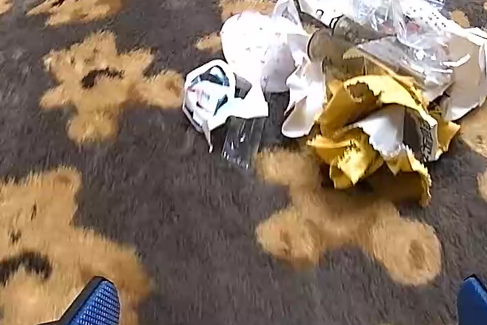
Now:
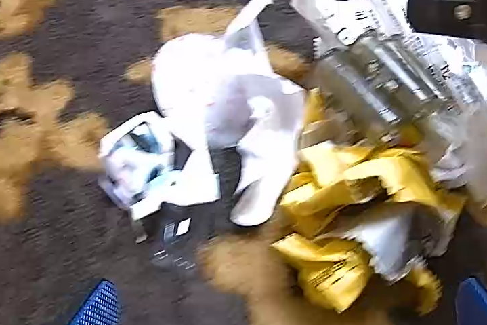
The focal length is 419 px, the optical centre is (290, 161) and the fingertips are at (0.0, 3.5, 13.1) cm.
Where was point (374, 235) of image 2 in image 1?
[373, 126]
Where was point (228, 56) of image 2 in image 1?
[275, 24]
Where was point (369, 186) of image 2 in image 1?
[361, 88]
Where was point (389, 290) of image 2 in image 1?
[394, 182]
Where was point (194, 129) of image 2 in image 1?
[251, 74]
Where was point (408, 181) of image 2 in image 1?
[395, 91]
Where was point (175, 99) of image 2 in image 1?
[236, 56]
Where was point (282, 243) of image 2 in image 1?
[311, 141]
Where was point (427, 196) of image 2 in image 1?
[412, 104]
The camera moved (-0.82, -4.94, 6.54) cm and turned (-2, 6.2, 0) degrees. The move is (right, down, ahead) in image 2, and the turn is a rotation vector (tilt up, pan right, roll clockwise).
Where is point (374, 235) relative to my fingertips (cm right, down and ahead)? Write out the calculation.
Match in image 1: (373, 126)
Lens distortion: small
Corrected for the turn = (373, 126) rotated by (2, -6.2, 0) degrees = (327, 112)
Parallax in y = 112 − 235 = -123 px
Pixels from centre = 112 − 161 = -49 px
Depth = (focal length × move down − pixels from centre × move ahead) / parallax = (419 × (-4.94) − (-49) × 6.54) / (-123) = (-2069.86 − (-320.46)) / (-123) = -1749.4 / (-123) = 14.2 cm
Right of the camera = (x − centre x) × depth / focal length = (374 − 290) × 14.2 / 419 = 2.8 cm
Down from the camera = (y − centre y) × depth / focal length = (235 − 161) × 14.2 / 419 = 2.5 cm
Offset = (right, down, depth) − fingertips = (2.8, 2.5, 14.2) − (0.0, 3.5, 13.1) = (2.8, -1.0, 1.1) cm
Between the fingers? maybe
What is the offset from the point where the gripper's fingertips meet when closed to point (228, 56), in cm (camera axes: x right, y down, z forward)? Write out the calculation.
Match in image 1: (275, 24)
Lens distortion: too large to triangulate
Depth by eye ≈ 19.9 cm
Right of the camera = (x − centre x) × depth / focal length = (228 − 290) × 19.9 / 419 = -2.9 cm
Down from the camera = (y − centre y) × depth / focal length = (56 − 161) × 19.9 / 419 = -5.0 cm
Offset = (right, down, depth) − fingertips = (-2.9, -5.0, 19.9) − (0.0, 3.5, 13.1) = (-2.9, -8.5, 6.8) cm
Between the fingers? no
